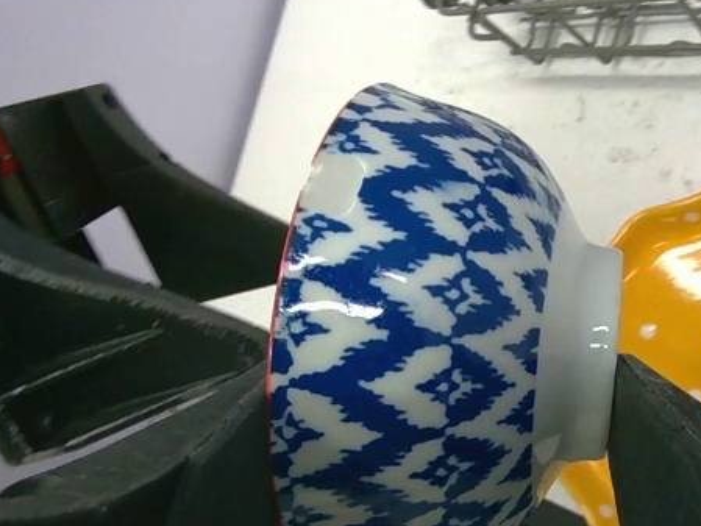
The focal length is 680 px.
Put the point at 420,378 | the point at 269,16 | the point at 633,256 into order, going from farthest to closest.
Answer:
the point at 269,16
the point at 633,256
the point at 420,378

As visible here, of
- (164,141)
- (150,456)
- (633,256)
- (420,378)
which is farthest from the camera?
(164,141)

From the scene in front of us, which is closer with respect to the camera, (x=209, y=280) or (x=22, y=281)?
(x=22, y=281)

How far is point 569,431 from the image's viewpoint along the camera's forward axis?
0.127m

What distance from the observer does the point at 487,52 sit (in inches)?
21.06

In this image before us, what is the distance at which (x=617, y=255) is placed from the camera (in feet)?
0.448

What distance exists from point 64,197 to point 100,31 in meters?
0.479

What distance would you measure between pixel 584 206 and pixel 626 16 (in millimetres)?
134

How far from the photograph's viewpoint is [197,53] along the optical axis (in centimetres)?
75.6

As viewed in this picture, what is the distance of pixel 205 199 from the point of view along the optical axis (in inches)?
11.76

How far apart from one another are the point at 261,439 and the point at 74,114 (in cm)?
22.3

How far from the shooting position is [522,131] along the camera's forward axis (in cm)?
49.0

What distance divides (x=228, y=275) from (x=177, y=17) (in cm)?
51.3

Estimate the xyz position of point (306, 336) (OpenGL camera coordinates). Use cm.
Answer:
(-0.7, -1.2, -11.2)

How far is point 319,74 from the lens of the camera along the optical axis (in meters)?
0.707

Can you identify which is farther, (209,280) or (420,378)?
(209,280)

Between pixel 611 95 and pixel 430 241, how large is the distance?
37.7 cm

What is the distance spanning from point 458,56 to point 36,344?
16.88 inches

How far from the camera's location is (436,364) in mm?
111

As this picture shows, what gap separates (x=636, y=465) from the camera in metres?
0.110

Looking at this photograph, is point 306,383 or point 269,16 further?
point 269,16

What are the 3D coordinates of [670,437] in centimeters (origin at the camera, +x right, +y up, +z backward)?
(4.6, -2.5, -9.1)

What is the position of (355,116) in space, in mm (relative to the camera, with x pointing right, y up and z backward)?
(1, 28, -131)
